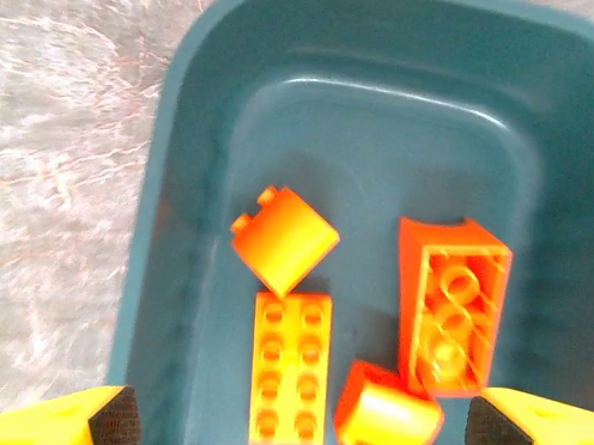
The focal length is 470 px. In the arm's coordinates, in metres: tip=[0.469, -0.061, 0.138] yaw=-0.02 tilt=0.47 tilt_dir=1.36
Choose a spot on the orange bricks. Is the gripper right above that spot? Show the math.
Orange bricks: at (292, 369)
Where the gripper would land: (281, 321)
Offset right in the picture ≈ 0.004 m
Offset up in the picture ≈ -0.020 m
Picture right, in the arm's axes = (cos(yaw), sin(yaw)) = (cos(-0.02), sin(-0.02)) = (1.000, -0.020)
Picture up, in the arm's axes = (-sin(yaw), cos(yaw)) = (0.020, 1.000)
Move = offset right × picture right + offset up × picture up = 0.004 × (1.000, -0.020) + (-0.020) × (0.020, 1.000) = (0.004, -0.020) m
Target = tip + move = (0.469, -0.061) + (0.004, -0.020) = (0.473, -0.081) m
Length of the move = √(0.004² + (-0.020)²) = 0.02040 m
Lined up (within 0.02 m)? 0.02040 ≥ 0.02, so no
